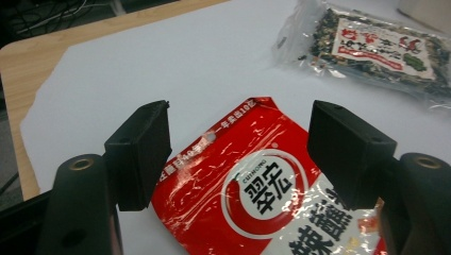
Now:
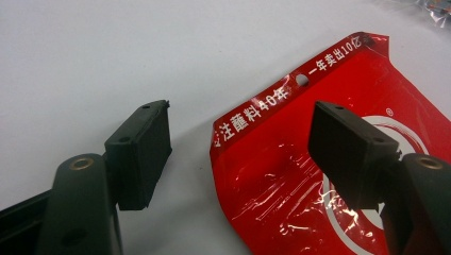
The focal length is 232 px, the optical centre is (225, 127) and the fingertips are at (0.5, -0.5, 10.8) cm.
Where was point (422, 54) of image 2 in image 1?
[309, 98]
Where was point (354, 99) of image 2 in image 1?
[249, 142]
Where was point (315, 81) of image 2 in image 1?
[220, 136]
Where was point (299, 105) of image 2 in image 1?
[209, 154]
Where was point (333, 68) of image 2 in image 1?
[234, 124]
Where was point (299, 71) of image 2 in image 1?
[209, 131]
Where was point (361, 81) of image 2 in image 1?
[254, 129]
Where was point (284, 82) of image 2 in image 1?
[199, 140]
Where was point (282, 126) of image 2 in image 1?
[197, 168]
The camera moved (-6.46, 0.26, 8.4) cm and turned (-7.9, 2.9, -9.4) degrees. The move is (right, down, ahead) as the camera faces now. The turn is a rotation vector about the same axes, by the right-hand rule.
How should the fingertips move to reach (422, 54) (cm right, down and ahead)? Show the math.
Match in image 1: (309, 98)
Lens distortion: small
With the camera's turn undone = (309, 98) rotated by (7.9, -2.9, 9.4) degrees = (304, 79)
Parallax in x = 304 - 422 = -118 px
Pixels from centre = 304 - 225 = 79 px
Depth = (focal length * move right - pixels from centre * move ahead) / parallax = (232 * (-6.46) - 79 * 8.4) / (-118) = (-1498.72 - 663.6) / (-118) = -2162.32 / (-118) = 18.3 cm
Right of the camera: about 15.8 cm
Down from the camera: about -5.9 cm
Offset = (right, down, depth) - fingertips = (15.8, -5.9, 18.3) - (0.5, -0.5, 10.8) = (15.3, -5.4, 7.5) cm
Between the fingers? no
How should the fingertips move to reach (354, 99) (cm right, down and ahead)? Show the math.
Match in image 1: (249, 142)
Lens distortion: small
With the camera's turn undone = (249, 142) rotated by (7.9, -2.9, 9.4) degrees = (237, 113)
Parallax in x = 237 - 354 = -117 px
Pixels from centre = 237 - 225 = 12 px
Depth = (focal length * move right - pixels from centre * move ahead) / parallax = (232 * (-6.46) - 12 * 8.4) / (-117) = (-1498.72 - 100.8) / (-117) = -1599.52 / (-117) = 13.7 cm
Right of the camera = (x - centre x) * depth / focal length = (354 - 225) * 13.7 / 232 = 7.6 cm
Down from the camera = (y - centre y) * depth / focal length = (99 - 127) * 13.7 / 232 = -1.7 cm
Offset = (right, down, depth) - fingertips = (7.6, -1.7, 13.7) - (0.5, -0.5, 10.8) = (7.1, -1.2, 2.9) cm
Between the fingers? no
